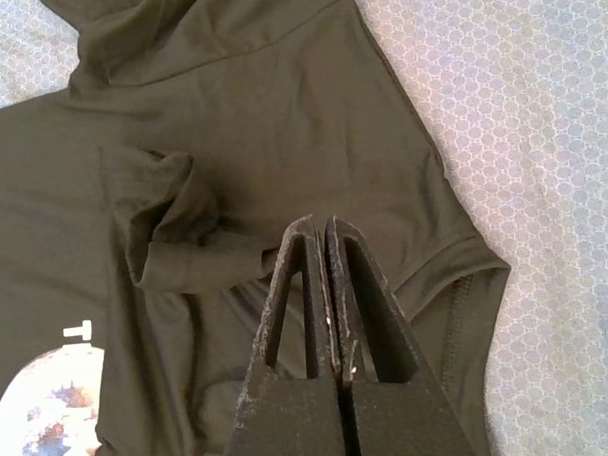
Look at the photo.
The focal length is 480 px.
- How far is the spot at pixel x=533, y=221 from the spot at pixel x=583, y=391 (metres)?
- about 0.090 m
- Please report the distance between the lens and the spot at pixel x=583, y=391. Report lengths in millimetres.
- about 245 mm
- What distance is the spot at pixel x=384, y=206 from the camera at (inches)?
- about 10.7 in
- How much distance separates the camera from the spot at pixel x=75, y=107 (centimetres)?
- about 31.4 cm
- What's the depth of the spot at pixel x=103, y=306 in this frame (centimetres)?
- about 28.9 cm
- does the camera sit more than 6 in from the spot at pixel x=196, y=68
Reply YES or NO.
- YES
